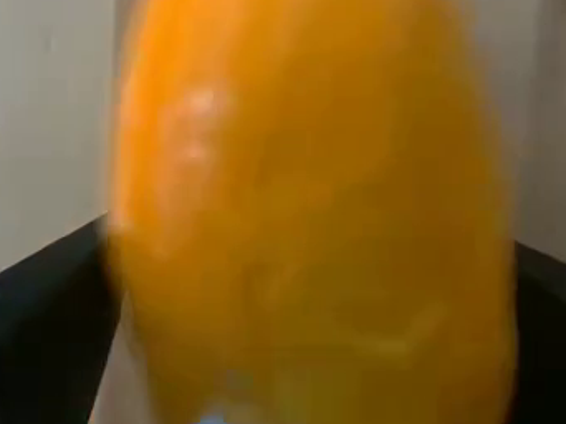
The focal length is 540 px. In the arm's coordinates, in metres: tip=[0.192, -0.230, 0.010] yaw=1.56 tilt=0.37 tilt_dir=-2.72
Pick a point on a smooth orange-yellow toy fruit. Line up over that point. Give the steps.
Smooth orange-yellow toy fruit: pixel (310, 245)
Spot straight below the gripper: (281, 236)
Gap right in the image ≈ 0.007 m
Gap up in the image ≈ 0.006 m
Image right, in the arm's axes = (cos(yaw), sin(yaw)) = (cos(1.56), sin(1.56)) = (0.011, 1.000)
Image up, in the arm's axes = (-sin(yaw), cos(yaw)) = (-1.000, 0.011)
Move = gap right × image right + gap up × image up = 0.007 × (0.011, 1.000) + 0.006 × (-1.000, 0.011) = (-0.006, 0.007) m
Goal = tip + move = (0.192, -0.230) + (-0.006, 0.007) = (0.186, -0.223) m
Distance to move = √((-0.006)² + 0.007²) = 0.009 m
Lined up already (within 0.02 m)? 0.009 < 0.02, so yes
